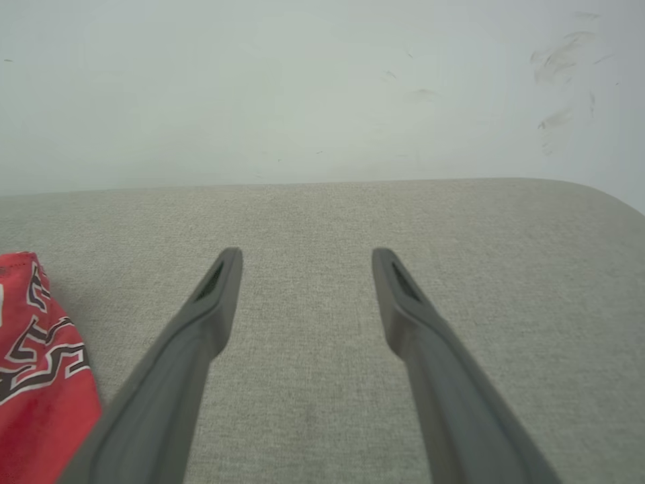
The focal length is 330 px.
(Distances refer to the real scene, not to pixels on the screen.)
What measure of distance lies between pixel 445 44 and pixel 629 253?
0.352 metres

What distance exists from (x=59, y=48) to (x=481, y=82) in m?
0.641

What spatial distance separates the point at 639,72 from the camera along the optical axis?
0.476 metres

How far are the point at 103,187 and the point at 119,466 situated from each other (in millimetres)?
678

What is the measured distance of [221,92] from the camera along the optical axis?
49.8 cm

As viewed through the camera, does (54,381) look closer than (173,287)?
Yes

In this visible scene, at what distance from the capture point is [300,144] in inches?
21.50

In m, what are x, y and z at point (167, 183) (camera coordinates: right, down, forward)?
(-0.285, -0.109, 0.586)

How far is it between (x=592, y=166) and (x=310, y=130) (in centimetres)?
47.9

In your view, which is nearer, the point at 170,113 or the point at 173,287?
the point at 173,287

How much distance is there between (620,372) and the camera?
192 millimetres

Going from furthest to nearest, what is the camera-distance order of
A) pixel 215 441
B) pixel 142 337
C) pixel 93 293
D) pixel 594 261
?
pixel 594 261 → pixel 93 293 → pixel 142 337 → pixel 215 441

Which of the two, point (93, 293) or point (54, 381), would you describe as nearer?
point (54, 381)

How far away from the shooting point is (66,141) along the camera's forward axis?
0.543 metres

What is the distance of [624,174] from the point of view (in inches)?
22.38

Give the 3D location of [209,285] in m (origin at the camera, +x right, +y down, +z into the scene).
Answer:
(-0.032, 0.012, 0.091)

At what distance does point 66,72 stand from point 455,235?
2.005 feet

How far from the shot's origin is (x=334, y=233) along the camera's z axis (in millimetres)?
301

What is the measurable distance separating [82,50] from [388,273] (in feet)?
2.003

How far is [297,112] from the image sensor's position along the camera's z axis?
1.695 ft

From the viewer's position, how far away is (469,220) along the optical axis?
0.322 metres

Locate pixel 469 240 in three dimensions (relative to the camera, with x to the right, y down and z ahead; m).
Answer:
(0.128, -0.001, 0.292)

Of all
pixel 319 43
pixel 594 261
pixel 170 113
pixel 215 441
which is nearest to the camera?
pixel 215 441
